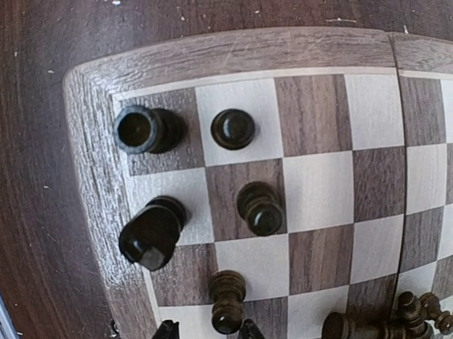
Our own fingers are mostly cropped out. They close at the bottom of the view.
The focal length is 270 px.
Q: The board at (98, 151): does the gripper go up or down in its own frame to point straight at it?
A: up
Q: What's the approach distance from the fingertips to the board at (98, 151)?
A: about 0.037 meters
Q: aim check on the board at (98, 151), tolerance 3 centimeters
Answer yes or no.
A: no
